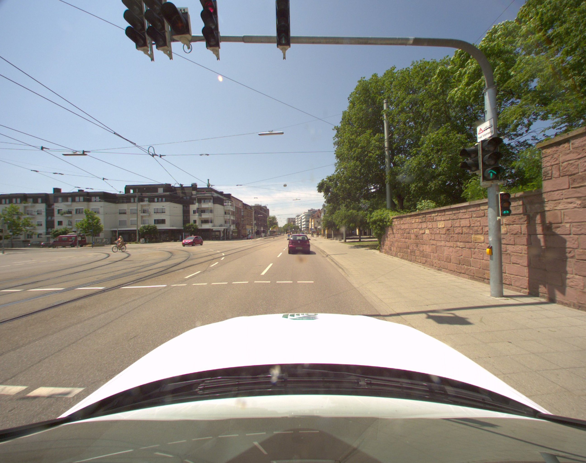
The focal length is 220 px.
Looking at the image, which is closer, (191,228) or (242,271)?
(242,271)

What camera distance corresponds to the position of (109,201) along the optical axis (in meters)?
54.1

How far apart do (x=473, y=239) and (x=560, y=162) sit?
8.29ft

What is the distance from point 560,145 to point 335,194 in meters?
14.3

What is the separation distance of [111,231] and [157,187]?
50.0ft

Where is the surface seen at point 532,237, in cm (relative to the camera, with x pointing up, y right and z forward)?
(-14, 472, 439)

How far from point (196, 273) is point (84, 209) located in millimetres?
63084

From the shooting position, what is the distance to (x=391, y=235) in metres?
11.4

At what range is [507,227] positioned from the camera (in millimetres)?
4932

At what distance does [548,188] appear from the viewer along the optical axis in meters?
4.05

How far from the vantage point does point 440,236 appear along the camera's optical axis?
24.0ft

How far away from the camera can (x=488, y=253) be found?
15.0 feet

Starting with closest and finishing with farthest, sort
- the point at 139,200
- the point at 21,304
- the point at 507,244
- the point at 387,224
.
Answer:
the point at 507,244
the point at 21,304
the point at 387,224
the point at 139,200

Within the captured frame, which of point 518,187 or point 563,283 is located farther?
point 518,187

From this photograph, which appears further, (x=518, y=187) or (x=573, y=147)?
(x=518, y=187)

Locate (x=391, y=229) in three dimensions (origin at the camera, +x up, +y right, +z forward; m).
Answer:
(0.03, 4.87, 11.39)

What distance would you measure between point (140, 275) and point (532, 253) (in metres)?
12.4

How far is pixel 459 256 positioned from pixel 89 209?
2806 inches

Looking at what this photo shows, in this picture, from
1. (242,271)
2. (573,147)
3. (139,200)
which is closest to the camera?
(573,147)

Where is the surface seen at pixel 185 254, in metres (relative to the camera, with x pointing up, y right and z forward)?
(-2.11, -9.73, 19.10)

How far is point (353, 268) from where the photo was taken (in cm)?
864

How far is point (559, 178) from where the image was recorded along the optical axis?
153 inches

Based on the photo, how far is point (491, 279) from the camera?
4561mm
